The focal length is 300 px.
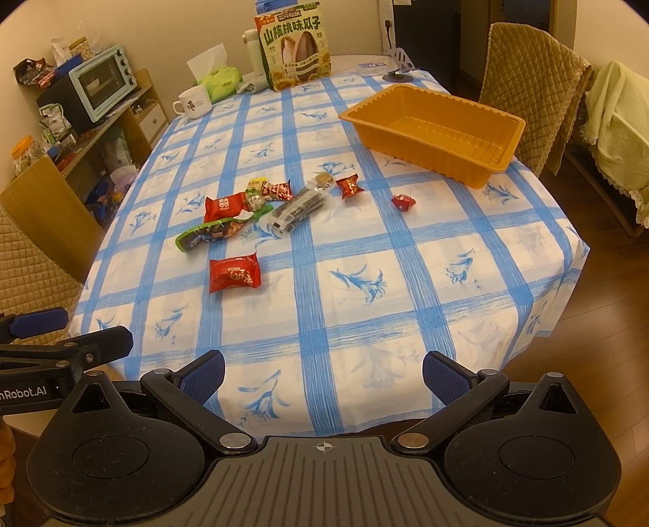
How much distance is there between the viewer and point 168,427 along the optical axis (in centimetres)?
5.6

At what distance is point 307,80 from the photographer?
74.5 cm

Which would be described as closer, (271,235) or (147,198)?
(271,235)

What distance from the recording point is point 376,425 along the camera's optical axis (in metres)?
0.272

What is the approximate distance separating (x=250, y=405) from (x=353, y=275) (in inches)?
7.03

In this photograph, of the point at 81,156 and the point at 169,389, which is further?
the point at 81,156

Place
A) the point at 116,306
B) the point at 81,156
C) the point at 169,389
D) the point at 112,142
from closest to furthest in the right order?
the point at 169,389, the point at 116,306, the point at 81,156, the point at 112,142

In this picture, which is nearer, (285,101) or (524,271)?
(524,271)

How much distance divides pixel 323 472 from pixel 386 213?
14.61 inches

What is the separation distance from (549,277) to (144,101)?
1794mm

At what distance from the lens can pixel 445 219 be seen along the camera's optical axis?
1.214ft

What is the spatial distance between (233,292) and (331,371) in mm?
153

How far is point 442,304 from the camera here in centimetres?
30.3

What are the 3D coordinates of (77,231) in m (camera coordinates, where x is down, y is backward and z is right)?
(-0.178, -0.823, -0.893)

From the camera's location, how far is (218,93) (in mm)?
764

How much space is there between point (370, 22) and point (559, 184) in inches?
57.86

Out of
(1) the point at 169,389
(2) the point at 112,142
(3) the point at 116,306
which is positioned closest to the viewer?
(1) the point at 169,389

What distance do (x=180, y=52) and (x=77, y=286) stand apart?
1219 millimetres

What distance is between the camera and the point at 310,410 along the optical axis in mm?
266

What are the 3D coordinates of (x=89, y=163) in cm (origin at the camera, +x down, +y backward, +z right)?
(-61.7, -115.9, -123.8)

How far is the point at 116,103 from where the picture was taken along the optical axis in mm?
1004

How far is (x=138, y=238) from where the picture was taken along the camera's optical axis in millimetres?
451

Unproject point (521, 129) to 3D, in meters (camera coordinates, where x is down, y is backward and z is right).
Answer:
(-0.247, -0.374, 0.324)
